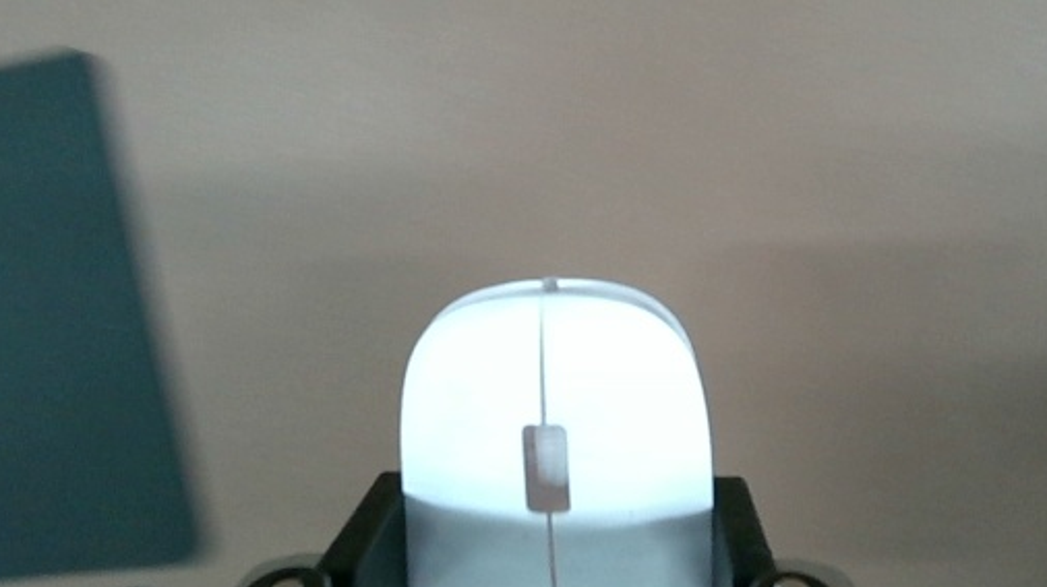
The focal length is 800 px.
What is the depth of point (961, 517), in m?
0.283
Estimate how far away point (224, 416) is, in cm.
31.1
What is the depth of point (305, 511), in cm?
31.3
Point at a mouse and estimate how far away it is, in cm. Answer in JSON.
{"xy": [555, 420], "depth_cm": 14.4}
